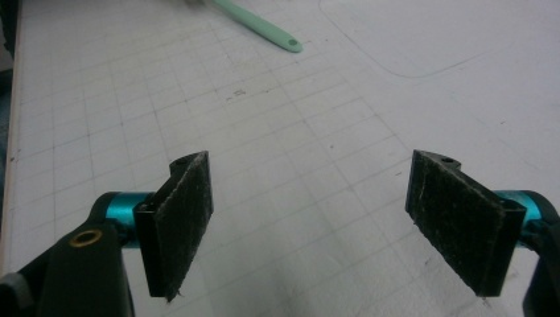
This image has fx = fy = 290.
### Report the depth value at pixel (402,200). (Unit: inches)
Depth: 6.5 in.

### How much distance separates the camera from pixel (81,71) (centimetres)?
24.2 cm from the camera.

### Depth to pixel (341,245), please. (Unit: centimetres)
Pixel (341,245) sits about 15.3 cm away.

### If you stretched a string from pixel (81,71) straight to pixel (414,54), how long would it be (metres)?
Estimated: 0.281 m.

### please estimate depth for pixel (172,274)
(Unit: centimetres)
Somewhere near 7.3 cm.

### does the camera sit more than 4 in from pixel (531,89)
Yes.

